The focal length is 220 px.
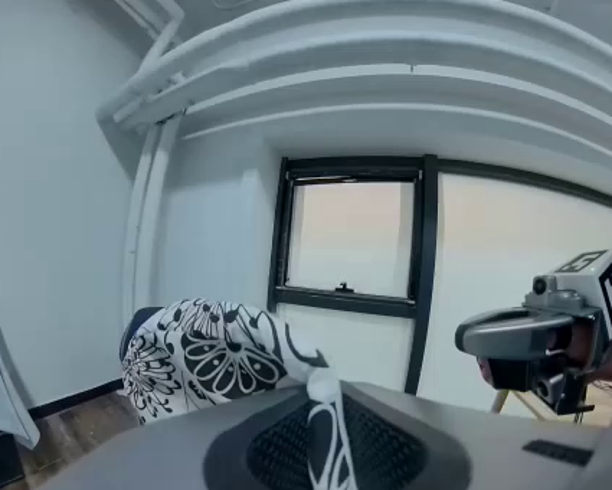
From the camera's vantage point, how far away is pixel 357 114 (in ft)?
3.476

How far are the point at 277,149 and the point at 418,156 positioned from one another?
0.865m

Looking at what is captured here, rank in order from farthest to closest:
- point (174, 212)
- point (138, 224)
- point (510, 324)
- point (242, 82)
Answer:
point (174, 212) → point (138, 224) → point (242, 82) → point (510, 324)

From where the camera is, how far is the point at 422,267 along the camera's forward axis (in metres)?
1.065

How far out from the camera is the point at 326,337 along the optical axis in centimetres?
126.3

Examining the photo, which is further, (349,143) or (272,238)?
(272,238)

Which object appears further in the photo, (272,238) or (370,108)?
(272,238)

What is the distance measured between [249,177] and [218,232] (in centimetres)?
36.1

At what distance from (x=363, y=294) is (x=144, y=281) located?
130.1 centimetres

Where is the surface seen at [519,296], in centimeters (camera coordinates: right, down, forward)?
(121.7, 25.7, 89.1)

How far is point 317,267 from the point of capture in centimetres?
137.4

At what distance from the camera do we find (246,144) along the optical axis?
125.1 centimetres

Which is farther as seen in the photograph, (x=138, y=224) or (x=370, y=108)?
(x=138, y=224)

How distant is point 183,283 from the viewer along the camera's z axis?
129.9cm

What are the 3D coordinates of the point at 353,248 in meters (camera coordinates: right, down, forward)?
(0.291, 0.019, 1.313)

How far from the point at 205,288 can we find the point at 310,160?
3.405 feet

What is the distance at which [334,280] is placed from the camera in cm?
132.7

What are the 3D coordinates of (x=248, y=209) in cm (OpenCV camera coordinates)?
(-31.0, -19.3, 116.9)

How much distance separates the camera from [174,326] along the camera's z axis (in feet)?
0.425

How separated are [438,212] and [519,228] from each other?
52.4 centimetres

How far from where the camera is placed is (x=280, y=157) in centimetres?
141.4

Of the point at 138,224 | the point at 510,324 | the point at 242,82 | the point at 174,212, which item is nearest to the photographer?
the point at 510,324

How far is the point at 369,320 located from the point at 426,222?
0.652 meters
